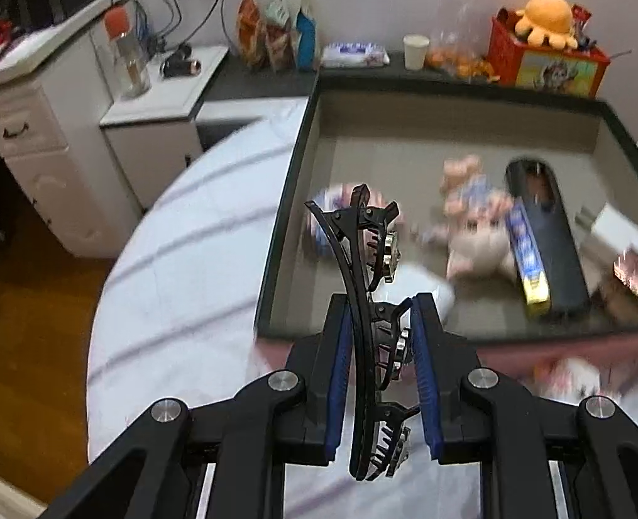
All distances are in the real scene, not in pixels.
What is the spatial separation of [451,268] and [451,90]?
0.563ft

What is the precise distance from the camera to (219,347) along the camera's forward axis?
0.233 metres

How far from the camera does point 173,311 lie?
9.84 inches

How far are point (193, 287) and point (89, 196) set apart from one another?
90.9 cm

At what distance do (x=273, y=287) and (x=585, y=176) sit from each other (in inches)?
11.61

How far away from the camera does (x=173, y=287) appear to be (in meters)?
0.260

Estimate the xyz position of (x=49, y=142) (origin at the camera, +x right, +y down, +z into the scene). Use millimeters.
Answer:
(-704, -260, 783)

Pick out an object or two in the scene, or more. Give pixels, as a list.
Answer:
- black hair clip [368,294]
- white desk [28,106]

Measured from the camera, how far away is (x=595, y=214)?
265 millimetres

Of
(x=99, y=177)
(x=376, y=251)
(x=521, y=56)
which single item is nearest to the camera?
(x=376, y=251)

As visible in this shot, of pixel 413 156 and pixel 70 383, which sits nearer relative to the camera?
pixel 413 156

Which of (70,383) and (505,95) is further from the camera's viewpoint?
(70,383)

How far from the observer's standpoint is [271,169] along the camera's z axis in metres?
0.322

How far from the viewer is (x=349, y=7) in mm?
961

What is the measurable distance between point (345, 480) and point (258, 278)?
0.141m

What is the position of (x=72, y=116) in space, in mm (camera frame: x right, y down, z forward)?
(-644, -327, 793)

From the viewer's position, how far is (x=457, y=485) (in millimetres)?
174

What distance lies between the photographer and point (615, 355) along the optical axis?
181 millimetres
